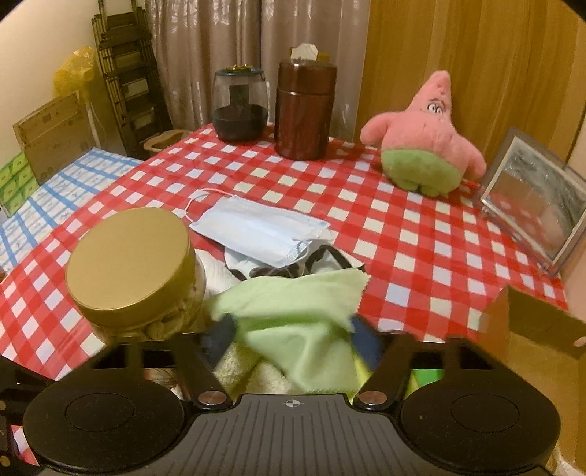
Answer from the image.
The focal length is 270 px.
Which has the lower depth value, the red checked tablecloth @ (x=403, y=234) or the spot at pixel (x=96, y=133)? The red checked tablecloth @ (x=403, y=234)
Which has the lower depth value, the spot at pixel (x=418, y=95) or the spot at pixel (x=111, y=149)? The spot at pixel (x=418, y=95)
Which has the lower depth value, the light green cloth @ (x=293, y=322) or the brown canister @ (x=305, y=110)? The light green cloth
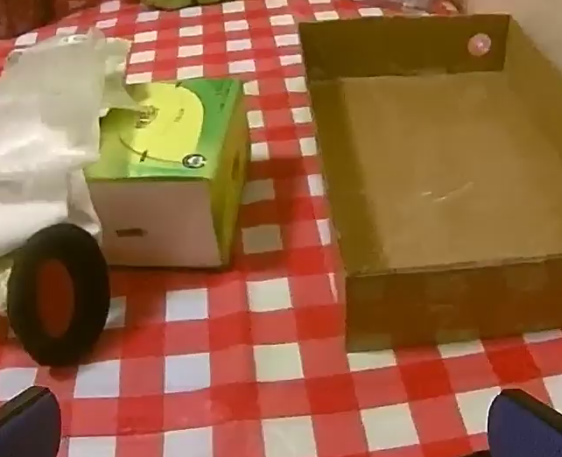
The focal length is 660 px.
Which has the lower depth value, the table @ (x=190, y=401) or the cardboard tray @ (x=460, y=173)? The table
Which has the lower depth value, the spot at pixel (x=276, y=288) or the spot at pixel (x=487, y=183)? The spot at pixel (x=276, y=288)
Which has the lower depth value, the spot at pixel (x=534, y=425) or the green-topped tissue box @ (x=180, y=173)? The spot at pixel (x=534, y=425)
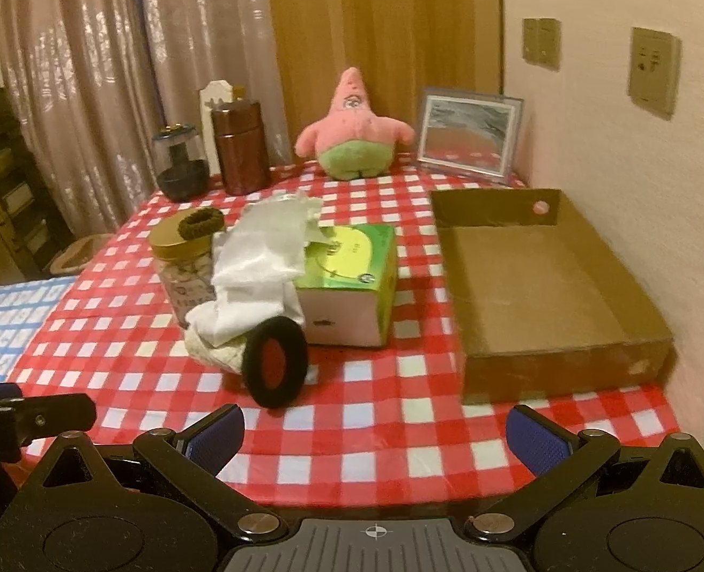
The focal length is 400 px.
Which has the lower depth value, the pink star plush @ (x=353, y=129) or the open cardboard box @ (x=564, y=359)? The open cardboard box
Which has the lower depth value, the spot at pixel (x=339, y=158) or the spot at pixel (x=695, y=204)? The spot at pixel (x=695, y=204)
